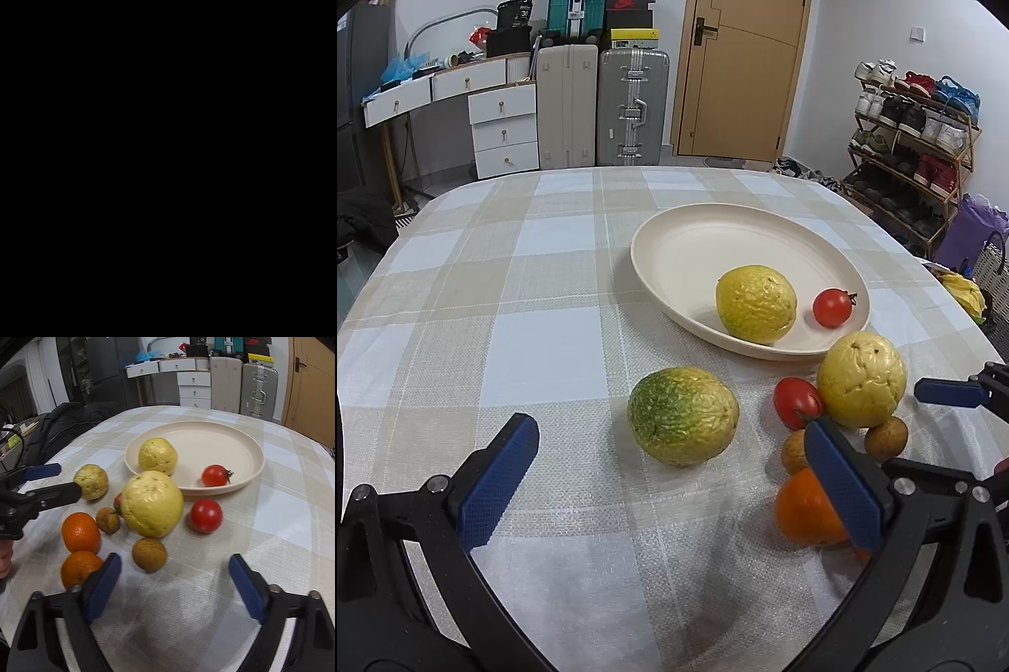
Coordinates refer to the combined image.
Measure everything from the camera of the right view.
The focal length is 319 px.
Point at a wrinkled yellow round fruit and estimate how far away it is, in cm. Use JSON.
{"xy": [755, 304], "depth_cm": 17.5}
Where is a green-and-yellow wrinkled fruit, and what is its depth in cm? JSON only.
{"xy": [683, 415], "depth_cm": 12.0}
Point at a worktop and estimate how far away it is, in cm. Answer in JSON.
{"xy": [532, 351], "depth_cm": 18.4}
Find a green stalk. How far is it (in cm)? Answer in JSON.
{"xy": [853, 298], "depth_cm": 21.4}
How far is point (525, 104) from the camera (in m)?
1.125
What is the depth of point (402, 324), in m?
0.183
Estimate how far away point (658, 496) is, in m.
0.133
